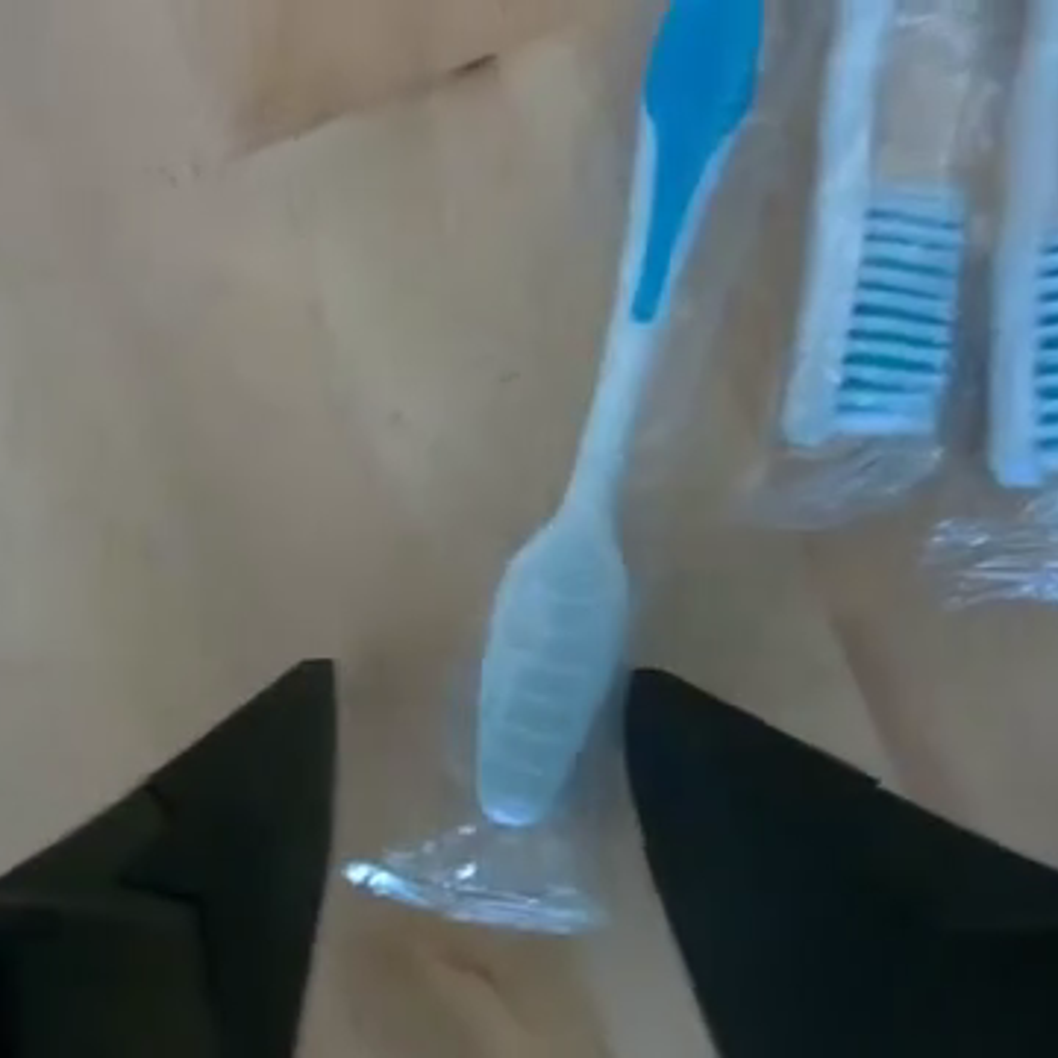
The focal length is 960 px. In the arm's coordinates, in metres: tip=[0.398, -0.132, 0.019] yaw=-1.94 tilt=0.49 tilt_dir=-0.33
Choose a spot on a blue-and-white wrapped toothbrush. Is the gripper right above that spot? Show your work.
Blue-and-white wrapped toothbrush: at (565, 636)
Going straight down, the gripper lands at: (479, 702)
Error right in the picture: about 0.010 m
Error up in the picture: about 0.008 m
Picture right, in the arm's axes = (cos(yaw), sin(yaw)) = (cos(-1.94), sin(-1.94)) = (-0.361, -0.933)
Picture up, in the arm's axes = (-sin(yaw), cos(yaw)) = (0.933, -0.361)
Move = error right * picture right + error up * picture up = 0.010 * (-0.361, -0.933) + 0.008 * (0.933, -0.361) = (0.004, -0.012) m
New position = tip + move = (0.398, -0.132) + (0.004, -0.012) = (0.402, -0.144) m
Distance to move = sqrt(0.004^2 + (-0.012)^2) = 0.013 m
Lined up (within 0.02 m)? 0.013 < 0.02, so yes
